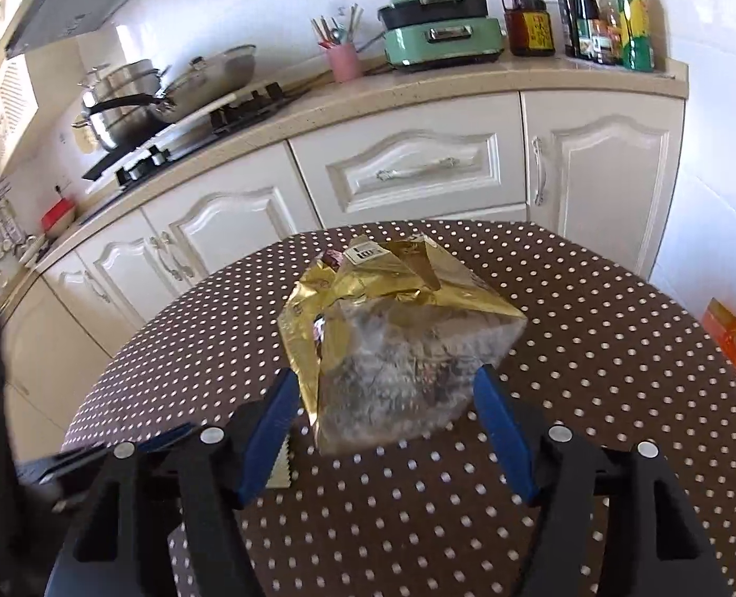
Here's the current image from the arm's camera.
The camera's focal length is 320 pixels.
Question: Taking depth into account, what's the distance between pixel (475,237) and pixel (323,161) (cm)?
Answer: 37.7 cm.

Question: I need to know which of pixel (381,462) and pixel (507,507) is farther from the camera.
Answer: Pixel (381,462).

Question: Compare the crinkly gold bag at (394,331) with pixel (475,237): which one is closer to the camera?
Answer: The crinkly gold bag at (394,331).

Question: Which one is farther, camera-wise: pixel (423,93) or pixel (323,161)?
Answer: Pixel (323,161).

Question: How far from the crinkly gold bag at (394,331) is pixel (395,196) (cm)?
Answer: 47.9 cm.

